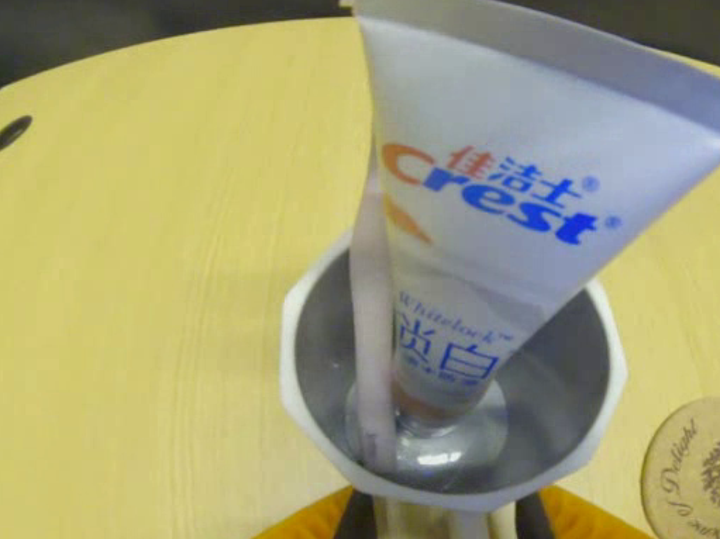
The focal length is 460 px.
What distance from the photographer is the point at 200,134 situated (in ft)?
1.020

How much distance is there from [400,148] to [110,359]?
0.224 m

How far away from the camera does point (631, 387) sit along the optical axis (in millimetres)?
190

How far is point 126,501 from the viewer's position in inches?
6.76

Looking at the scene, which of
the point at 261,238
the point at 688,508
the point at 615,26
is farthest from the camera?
the point at 615,26

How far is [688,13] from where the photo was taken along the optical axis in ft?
1.075

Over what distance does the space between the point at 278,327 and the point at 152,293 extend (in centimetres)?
8.0

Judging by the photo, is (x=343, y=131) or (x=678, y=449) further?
(x=343, y=131)

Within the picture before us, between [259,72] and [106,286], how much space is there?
0.240 metres

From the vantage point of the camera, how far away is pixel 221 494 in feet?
0.576

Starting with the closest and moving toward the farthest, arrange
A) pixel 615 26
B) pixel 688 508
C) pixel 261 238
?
pixel 688 508 < pixel 261 238 < pixel 615 26

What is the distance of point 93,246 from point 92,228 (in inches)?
0.74

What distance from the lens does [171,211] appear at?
10.61 inches

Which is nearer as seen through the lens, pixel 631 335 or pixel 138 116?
pixel 631 335

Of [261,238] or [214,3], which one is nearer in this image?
[261,238]

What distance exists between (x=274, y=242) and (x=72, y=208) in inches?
6.75

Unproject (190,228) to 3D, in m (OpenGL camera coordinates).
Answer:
(-0.103, 0.029, -0.261)

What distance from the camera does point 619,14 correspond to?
363mm

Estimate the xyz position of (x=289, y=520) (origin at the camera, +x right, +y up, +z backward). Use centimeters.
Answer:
(-2.5, -8.4, -11.6)

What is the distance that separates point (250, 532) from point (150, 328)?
0.420ft

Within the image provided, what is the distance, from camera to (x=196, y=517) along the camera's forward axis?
0.555 feet

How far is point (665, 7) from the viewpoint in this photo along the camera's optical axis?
1.090 feet

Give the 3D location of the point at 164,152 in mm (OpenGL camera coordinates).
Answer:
(-148, 98, -303)
